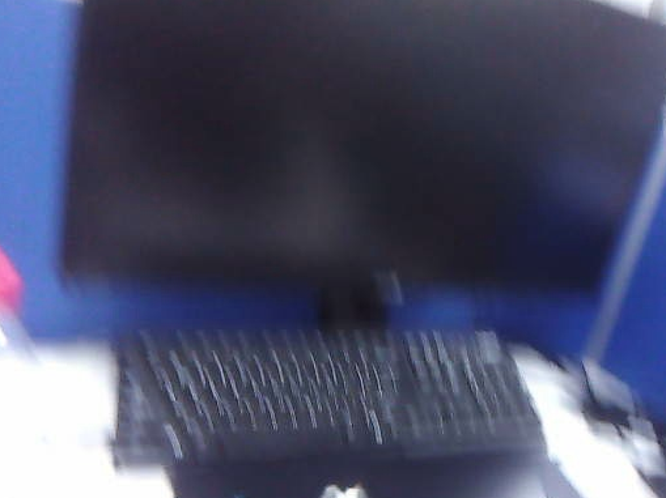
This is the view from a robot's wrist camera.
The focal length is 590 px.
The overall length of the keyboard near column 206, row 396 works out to 42 cm.
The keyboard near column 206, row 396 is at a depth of 54 cm.
